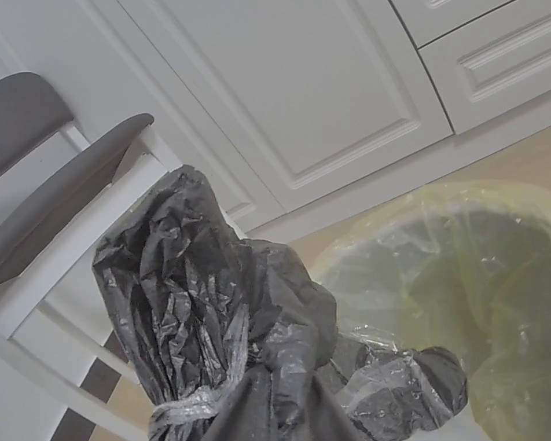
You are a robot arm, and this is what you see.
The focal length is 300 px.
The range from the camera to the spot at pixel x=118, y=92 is 59 cm.
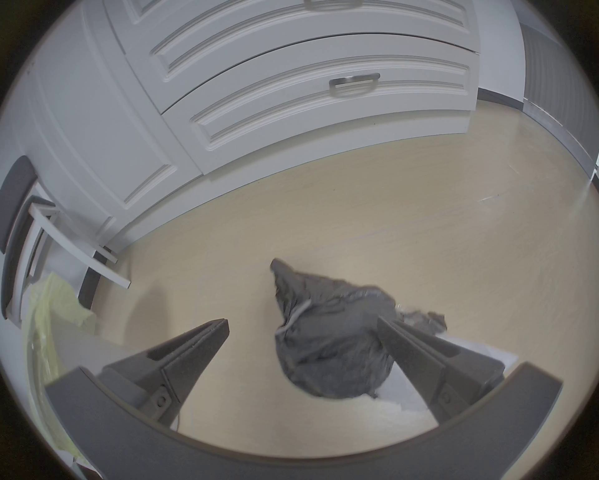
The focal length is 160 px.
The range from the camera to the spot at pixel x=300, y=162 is 39 cm.
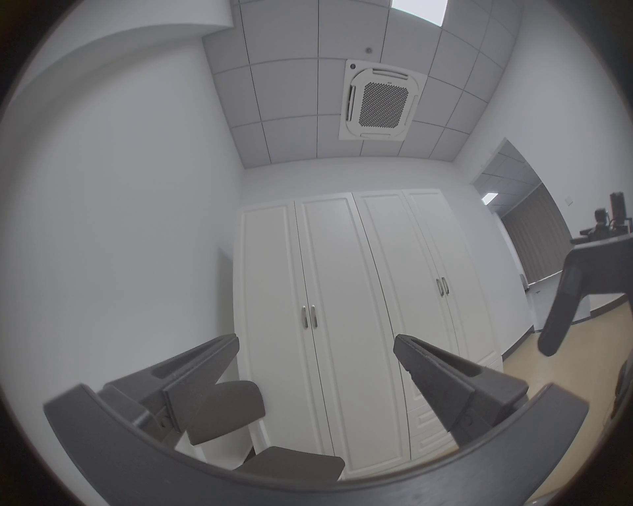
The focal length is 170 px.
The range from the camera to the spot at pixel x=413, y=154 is 215 cm.
